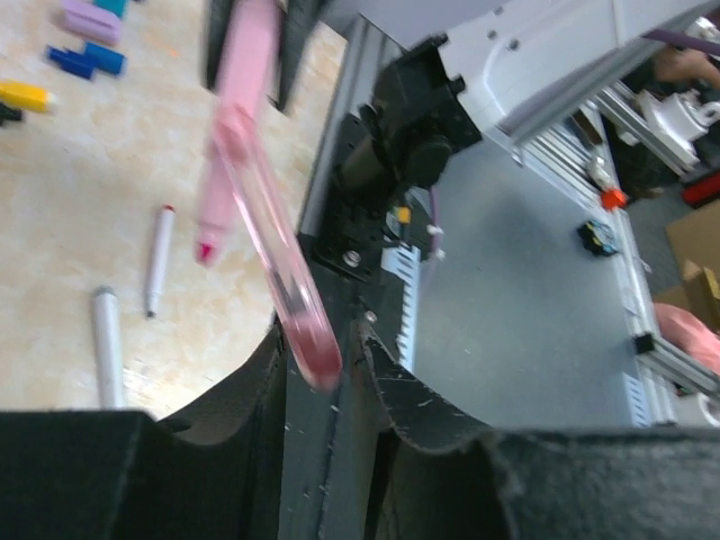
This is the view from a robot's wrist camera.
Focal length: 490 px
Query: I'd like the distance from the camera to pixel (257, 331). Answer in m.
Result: About 0.350 m from the camera.
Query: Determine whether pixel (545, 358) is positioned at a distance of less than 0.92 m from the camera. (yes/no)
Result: Yes.
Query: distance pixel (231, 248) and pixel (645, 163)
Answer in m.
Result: It comes to 1.373 m.
